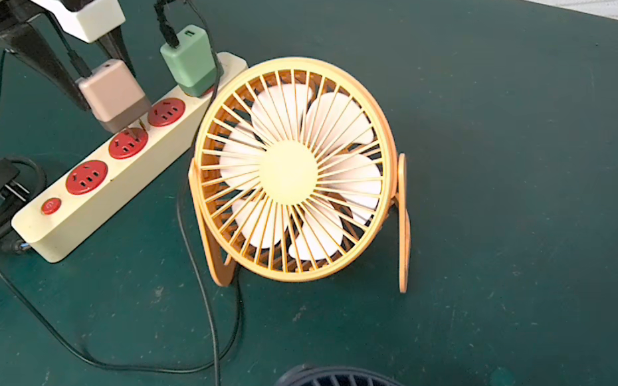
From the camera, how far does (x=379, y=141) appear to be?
27.9cm

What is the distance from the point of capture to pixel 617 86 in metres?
0.411

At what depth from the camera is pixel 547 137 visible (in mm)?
389

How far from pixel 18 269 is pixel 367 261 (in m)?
0.304

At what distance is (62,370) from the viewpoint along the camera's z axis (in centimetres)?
33.0

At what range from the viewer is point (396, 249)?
1.129 feet

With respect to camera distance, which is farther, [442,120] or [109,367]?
[442,120]

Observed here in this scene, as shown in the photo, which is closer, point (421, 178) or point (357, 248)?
point (357, 248)

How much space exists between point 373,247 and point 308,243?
0.249ft

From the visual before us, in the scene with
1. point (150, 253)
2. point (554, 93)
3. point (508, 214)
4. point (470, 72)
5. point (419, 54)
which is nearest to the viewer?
point (508, 214)

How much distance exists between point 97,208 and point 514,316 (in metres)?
0.351

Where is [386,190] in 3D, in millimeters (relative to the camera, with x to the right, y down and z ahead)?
(49, -1, 278)

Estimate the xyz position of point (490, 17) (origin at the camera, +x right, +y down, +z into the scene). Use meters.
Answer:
(0.212, -0.187, 0.520)

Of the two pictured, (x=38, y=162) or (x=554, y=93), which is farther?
(x=38, y=162)

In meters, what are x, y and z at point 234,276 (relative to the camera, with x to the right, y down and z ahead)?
(-0.058, 0.062, 0.355)

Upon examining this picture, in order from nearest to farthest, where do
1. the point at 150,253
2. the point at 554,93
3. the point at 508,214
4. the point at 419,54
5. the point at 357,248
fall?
the point at 357,248, the point at 508,214, the point at 150,253, the point at 554,93, the point at 419,54

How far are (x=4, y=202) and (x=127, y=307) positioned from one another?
0.586 ft

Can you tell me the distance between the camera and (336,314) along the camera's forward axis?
0.319 m

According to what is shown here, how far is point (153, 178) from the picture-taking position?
0.438 m

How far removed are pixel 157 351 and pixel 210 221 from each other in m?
0.103

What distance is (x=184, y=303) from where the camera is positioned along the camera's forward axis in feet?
1.141

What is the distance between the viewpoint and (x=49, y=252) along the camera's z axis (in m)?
0.389

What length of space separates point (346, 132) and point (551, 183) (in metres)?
0.190
